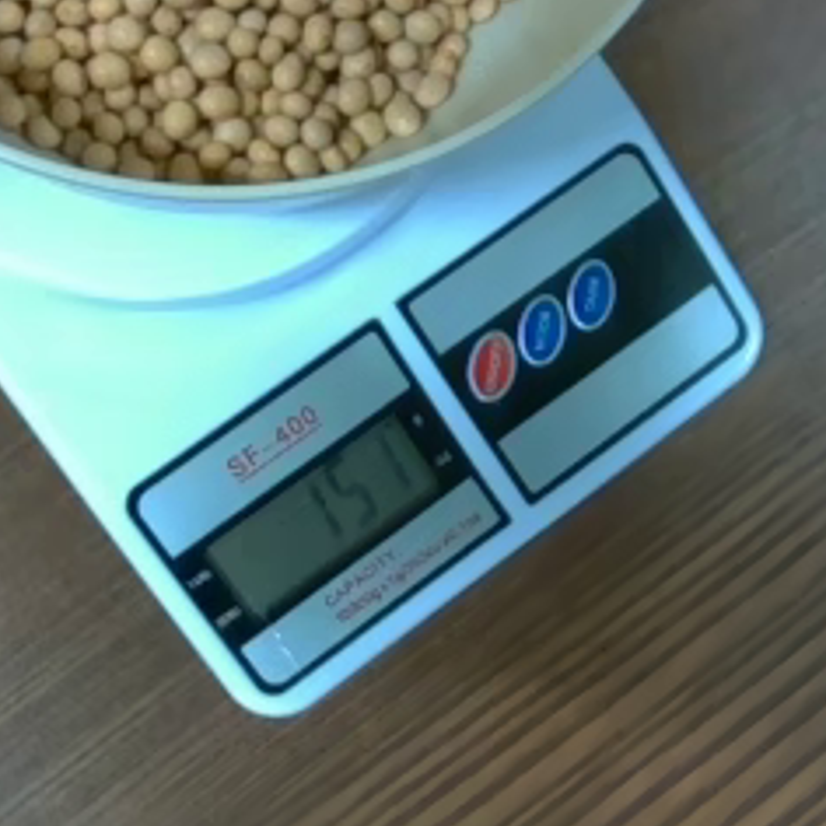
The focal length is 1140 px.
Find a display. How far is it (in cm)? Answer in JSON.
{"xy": [355, 498], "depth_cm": 25.3}
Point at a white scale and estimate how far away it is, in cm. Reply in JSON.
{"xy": [323, 428], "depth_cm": 24.9}
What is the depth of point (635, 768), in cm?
27.9
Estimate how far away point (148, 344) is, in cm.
23.9
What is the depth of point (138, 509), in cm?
24.1
